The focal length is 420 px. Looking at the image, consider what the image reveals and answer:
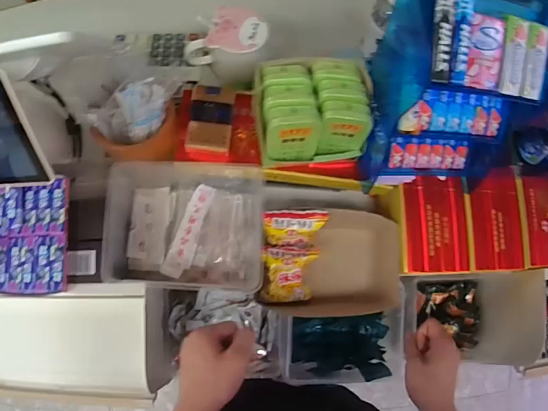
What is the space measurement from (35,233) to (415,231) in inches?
19.68

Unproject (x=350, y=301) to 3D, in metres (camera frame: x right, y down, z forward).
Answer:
(0.125, 0.148, 0.652)

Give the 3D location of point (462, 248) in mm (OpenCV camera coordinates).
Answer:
(271, 50, 554)

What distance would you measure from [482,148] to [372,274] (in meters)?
0.262

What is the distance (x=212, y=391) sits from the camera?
0.372 metres

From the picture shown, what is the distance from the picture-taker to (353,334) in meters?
0.685

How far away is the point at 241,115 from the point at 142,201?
185 millimetres

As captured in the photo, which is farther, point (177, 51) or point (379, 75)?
point (177, 51)

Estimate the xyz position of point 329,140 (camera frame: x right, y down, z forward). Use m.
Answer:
(0.068, -0.077, 0.501)

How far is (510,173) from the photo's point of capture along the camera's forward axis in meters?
0.590

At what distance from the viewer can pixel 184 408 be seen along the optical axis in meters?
0.363

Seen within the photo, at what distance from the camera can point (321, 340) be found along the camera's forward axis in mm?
670

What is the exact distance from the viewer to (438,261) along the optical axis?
1.788ft

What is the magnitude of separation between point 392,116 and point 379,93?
4.1 centimetres

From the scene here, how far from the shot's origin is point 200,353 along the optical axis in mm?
398

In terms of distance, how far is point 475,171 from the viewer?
0.552 meters

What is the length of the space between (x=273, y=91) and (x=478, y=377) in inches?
61.16

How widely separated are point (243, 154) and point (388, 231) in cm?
27.2

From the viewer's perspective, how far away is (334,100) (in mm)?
465
